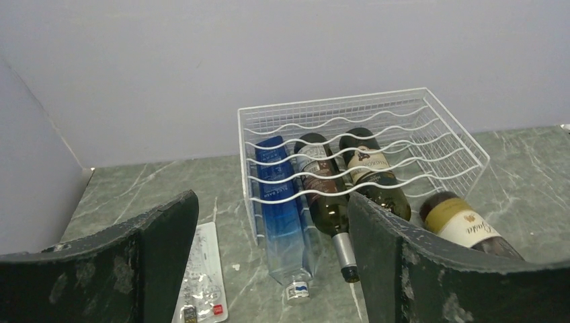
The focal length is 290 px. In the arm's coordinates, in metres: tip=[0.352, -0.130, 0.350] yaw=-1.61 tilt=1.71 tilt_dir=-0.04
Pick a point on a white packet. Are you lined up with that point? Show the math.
White packet: pixel (201, 272)
Where the gripper would land, going straight down: below the picture
Gap right in the picture: about -0.133 m
Gap up in the picture: about 0.125 m
Picture right, in the arm's axes = (cos(yaw), sin(yaw)) = (cos(-1.61), sin(-1.61)) = (-0.039, -0.999)
Picture up, in the arm's axes = (-sin(yaw), cos(yaw)) = (0.999, -0.039)
Move = gap right * picture right + gap up * picture up = -0.133 * (-0.039, -0.999) + 0.125 * (0.999, -0.039) = (0.130, 0.128) m
New position = tip + move = (0.352, -0.130) + (0.130, 0.128) = (0.482, -0.002) m
Length of the move = sqrt(0.130^2 + 0.128^2) = 0.182 m
Lined up (within 0.02 m)? 0.182 >= 0.02, so no
